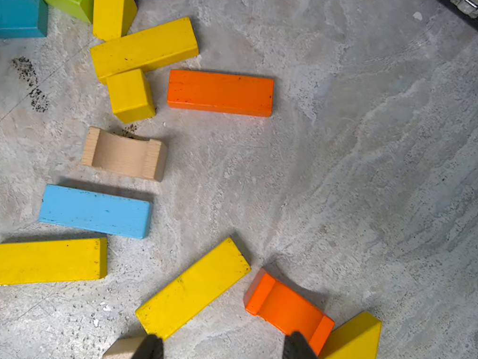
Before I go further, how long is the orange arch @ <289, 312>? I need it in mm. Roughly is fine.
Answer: About 65 millimetres
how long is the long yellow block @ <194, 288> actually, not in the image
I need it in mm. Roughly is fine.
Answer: About 92 millimetres
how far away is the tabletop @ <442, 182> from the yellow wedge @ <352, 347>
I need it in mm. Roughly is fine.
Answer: About 155 millimetres
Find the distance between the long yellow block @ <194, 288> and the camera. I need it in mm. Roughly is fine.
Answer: About 249 millimetres
